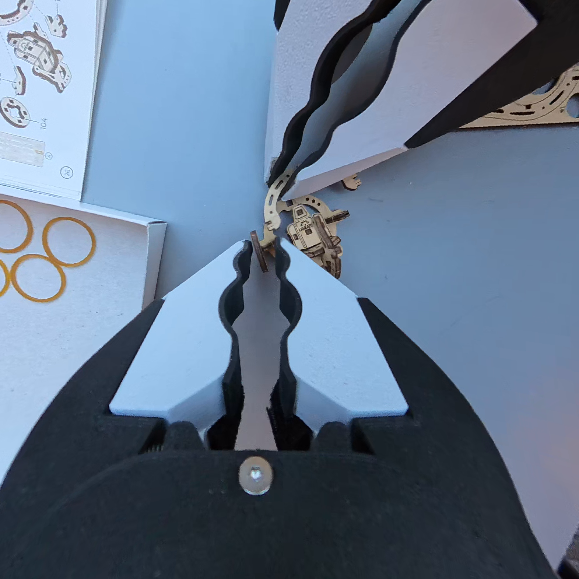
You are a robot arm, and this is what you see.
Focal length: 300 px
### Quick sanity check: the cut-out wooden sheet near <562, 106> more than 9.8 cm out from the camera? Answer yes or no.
yes

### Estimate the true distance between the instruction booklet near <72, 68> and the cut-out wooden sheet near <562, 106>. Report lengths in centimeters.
26.1 cm

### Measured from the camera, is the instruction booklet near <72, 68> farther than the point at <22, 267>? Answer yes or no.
no

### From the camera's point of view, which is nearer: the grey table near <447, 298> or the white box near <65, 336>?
the white box

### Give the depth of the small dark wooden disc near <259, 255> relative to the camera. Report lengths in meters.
0.156 m

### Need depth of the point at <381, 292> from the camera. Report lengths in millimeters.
186 mm

